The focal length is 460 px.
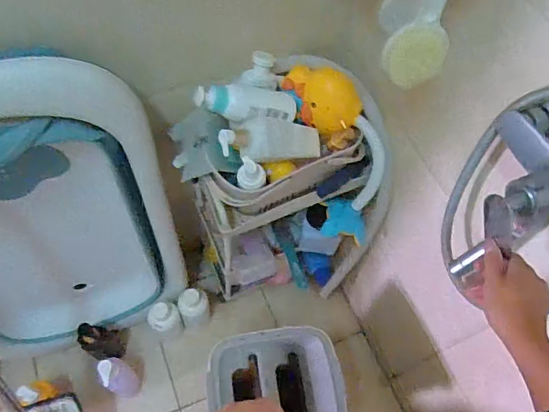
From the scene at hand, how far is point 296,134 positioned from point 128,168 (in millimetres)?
294

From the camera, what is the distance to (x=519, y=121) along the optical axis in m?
0.480

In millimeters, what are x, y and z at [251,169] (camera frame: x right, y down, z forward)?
(-35, -57, 716)

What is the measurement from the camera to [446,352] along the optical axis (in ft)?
2.919

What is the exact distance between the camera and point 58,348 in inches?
45.88

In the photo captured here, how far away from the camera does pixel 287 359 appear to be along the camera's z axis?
2.802 feet

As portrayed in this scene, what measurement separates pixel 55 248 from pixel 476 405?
0.926 metres

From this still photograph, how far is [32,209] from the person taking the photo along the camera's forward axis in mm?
931

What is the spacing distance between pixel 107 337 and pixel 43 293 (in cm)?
19.6

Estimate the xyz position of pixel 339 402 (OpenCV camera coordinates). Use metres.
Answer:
(0.117, 0.350, 0.818)

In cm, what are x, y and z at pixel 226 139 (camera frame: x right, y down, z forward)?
(-7.3, -10.2, 69.8)

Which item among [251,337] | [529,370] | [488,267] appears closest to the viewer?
[529,370]

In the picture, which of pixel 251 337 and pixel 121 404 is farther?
pixel 121 404

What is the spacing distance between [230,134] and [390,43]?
289 millimetres

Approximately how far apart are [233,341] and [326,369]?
178mm

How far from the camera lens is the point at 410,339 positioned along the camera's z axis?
39.77 inches

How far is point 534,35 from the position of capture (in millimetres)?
493

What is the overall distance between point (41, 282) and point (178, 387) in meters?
0.433

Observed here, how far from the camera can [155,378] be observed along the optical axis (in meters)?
1.198

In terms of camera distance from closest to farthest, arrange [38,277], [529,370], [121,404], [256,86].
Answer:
[529,370] < [256,86] < [38,277] < [121,404]

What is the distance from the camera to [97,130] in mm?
697

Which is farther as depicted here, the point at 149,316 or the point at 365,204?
the point at 149,316

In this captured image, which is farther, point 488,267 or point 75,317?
point 75,317
